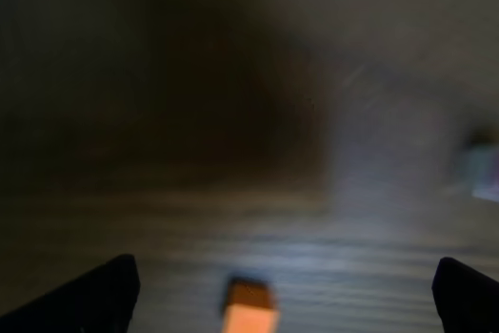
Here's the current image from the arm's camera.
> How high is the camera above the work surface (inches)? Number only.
6.9
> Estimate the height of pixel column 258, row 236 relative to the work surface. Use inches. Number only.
0.0
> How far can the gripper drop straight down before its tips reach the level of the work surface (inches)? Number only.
3.3
